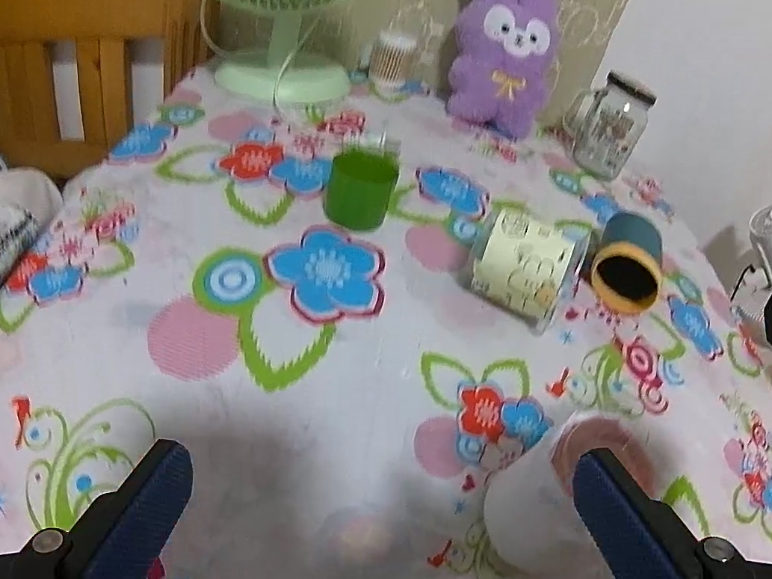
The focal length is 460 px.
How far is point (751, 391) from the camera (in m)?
0.352
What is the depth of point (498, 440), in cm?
25.8
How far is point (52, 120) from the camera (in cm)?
61.3
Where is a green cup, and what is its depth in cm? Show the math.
Location: (360, 187)
Edges: (328, 182), (391, 197)
Size in the image = sqrt((391 - 328)^2 + (197 - 182)^2) = 65 px
True size ≈ 4.9 cm
Depth = focal length * true size / size in the image = 460 * 4.9 / 65 = 34.7 cm
